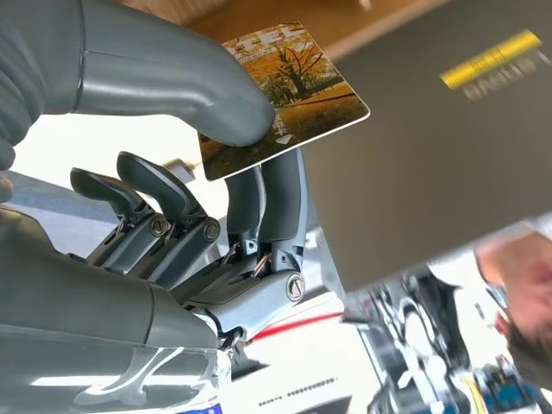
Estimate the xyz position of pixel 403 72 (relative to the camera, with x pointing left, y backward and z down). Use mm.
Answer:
(-108, -318, -115)

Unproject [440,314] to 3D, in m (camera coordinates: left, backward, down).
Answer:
(-0.700, -1.587, 0.458)

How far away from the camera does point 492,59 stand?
0.286 m

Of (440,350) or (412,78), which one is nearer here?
(412,78)

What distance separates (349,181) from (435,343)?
4.983 ft

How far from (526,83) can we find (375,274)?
175 mm

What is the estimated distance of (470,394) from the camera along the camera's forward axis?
1.491 meters

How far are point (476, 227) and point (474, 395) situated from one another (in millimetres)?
1612

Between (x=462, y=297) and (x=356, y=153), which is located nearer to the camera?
(x=356, y=153)

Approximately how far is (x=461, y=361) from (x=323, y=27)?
65.22 inches

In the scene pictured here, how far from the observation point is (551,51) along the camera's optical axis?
0.269m

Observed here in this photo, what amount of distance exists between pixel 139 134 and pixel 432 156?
0.885 feet

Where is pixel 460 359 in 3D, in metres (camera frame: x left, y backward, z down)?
(-0.742, -1.495, 0.614)

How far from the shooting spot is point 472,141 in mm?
261

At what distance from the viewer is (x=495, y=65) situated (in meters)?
0.282

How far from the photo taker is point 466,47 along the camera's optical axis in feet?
0.994

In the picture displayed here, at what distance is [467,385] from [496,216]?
62.66 inches

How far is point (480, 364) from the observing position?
4.735 feet

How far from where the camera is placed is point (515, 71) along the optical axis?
0.898ft

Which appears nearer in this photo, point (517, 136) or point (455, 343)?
point (517, 136)

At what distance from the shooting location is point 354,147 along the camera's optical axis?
30.2 cm
